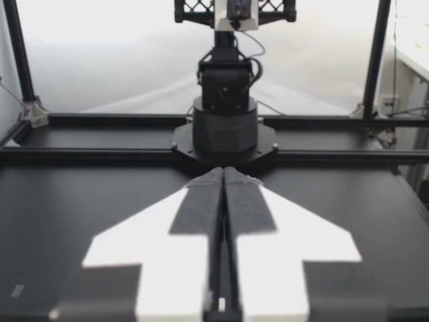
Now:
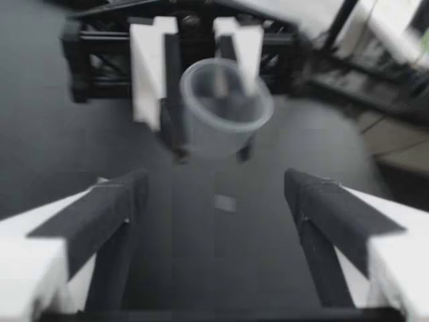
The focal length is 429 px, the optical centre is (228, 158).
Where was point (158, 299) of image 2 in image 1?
out of view
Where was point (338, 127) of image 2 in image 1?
[393, 188]
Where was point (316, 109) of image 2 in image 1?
[370, 178]
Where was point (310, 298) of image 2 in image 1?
out of view
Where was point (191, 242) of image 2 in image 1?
out of view
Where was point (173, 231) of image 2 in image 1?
out of view
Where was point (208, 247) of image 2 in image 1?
out of view
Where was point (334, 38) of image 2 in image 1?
[370, 106]
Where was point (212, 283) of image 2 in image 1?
out of view
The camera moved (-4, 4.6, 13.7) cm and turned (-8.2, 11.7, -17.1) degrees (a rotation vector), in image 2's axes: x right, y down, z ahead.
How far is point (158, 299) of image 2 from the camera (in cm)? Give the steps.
In image 1: out of view, so can't triangulate
Estimated depth ≈ 28.9 cm
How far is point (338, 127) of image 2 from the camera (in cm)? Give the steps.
In image 1: (393, 188)
Lens distortion: small
Without the rotation = (393, 188) rotated by (8.2, -11.7, 17.1) degrees = (293, 159)
Parallax in x = 293 - 338 = -45 px
Pixels from centre = 293 - 228 = 65 px
Depth = (focal length · move right - pixels from centre · move ahead) / parallax = (429 · (-4) - 65 · 13.7) / (-45) = (-1716 - 890.5) / (-45) = -2606.5 / (-45) = 57.9 cm
